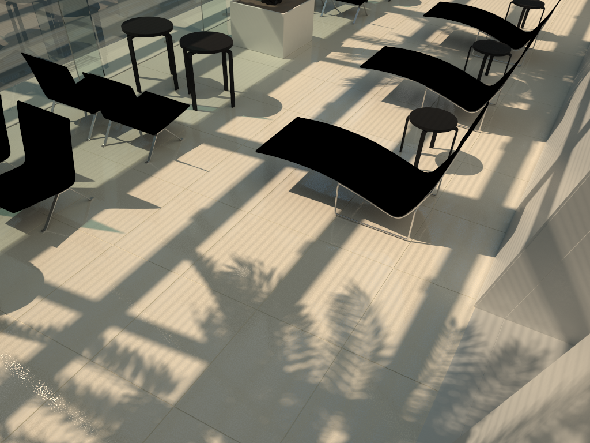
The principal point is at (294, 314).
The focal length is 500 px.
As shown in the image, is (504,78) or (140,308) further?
(504,78)

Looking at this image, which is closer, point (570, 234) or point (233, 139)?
point (570, 234)

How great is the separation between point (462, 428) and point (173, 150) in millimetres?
4585

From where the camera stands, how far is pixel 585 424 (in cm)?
147

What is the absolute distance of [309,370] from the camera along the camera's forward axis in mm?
3937

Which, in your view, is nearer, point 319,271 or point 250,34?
point 319,271

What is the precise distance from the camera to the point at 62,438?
11.4ft

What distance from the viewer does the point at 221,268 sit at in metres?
4.69

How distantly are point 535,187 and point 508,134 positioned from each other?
1.94 m

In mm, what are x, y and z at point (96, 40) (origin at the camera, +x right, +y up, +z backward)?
(-2508, 3463, -6346)

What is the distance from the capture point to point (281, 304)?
4.41m

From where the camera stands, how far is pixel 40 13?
20.0 ft

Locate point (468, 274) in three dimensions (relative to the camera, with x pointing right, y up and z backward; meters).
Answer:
(1.65, 0.39, -4.77)

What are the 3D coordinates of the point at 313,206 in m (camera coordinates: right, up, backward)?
(0.20, 1.17, -5.41)

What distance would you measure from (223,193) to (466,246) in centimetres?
264

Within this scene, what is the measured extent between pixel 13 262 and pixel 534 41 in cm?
937

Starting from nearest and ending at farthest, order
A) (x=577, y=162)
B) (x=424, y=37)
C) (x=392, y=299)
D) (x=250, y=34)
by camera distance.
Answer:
(x=577, y=162), (x=392, y=299), (x=250, y=34), (x=424, y=37)

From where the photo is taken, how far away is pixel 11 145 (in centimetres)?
601

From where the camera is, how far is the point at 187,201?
538cm

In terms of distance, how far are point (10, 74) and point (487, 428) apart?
6665mm

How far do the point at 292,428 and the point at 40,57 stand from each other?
19.1 ft

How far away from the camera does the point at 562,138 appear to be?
5.36 meters

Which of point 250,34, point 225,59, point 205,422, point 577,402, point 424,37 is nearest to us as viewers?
point 577,402
